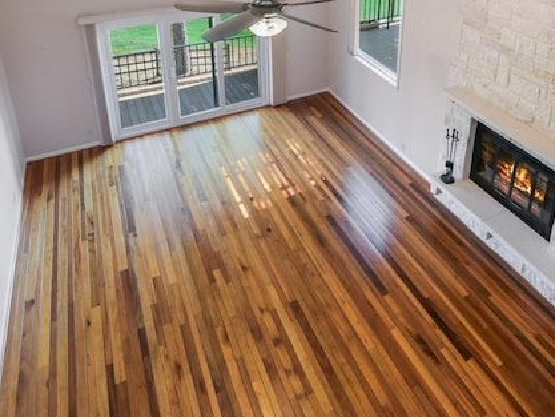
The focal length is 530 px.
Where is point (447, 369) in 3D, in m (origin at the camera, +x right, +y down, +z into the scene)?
(1.28, 1.20, 3.98)

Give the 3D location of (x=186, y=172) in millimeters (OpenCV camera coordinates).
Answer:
(-1076, -439, 6366)

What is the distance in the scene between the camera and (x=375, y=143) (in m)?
6.84

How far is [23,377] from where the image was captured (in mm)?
4123

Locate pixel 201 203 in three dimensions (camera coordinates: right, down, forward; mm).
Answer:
(-825, -67, 5849)

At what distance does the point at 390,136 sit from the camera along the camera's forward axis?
261 inches

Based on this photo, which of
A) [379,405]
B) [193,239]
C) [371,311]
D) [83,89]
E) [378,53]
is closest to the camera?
[379,405]

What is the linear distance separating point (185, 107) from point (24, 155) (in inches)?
85.2

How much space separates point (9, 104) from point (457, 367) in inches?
215

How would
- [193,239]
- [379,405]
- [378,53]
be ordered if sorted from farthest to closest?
[378,53]
[193,239]
[379,405]

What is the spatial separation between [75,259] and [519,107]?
4.30m

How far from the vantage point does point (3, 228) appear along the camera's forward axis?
4914mm

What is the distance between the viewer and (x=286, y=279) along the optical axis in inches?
191

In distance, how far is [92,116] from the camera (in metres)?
6.78

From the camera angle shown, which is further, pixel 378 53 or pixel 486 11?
pixel 378 53

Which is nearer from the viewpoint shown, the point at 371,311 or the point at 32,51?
the point at 371,311

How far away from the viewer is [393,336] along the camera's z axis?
427 centimetres

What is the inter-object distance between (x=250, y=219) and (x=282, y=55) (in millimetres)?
2985

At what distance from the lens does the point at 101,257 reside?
5.19 meters

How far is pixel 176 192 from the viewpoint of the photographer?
6035 millimetres

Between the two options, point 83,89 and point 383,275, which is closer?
point 383,275

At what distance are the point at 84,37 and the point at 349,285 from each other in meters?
4.24

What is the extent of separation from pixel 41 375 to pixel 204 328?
122cm
